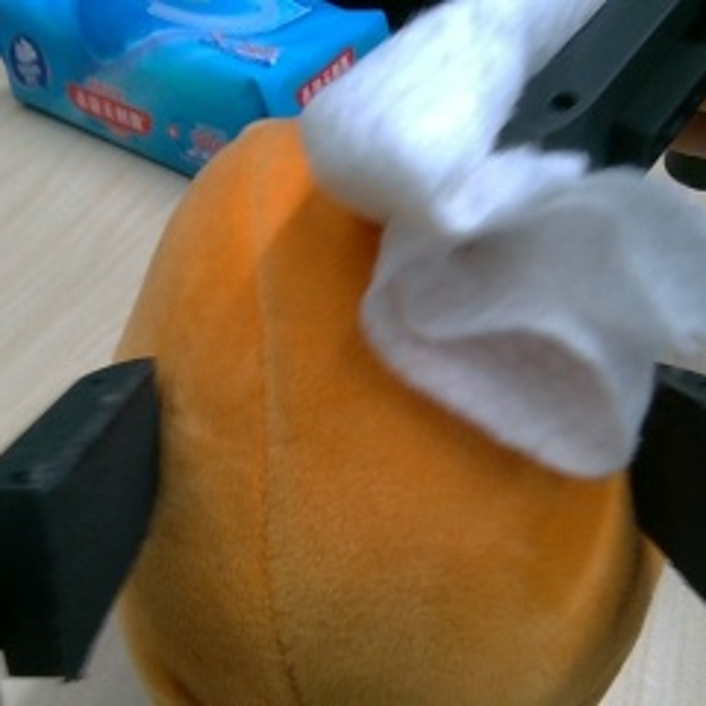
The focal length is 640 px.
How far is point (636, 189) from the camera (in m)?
0.061
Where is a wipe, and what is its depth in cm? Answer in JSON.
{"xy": [557, 272], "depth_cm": 6.9}
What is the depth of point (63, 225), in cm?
29.6
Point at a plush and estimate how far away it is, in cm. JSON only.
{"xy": [380, 566], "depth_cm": 7.5}
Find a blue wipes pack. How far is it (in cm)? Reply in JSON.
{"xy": [160, 72], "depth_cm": 29.4}
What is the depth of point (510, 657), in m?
0.077
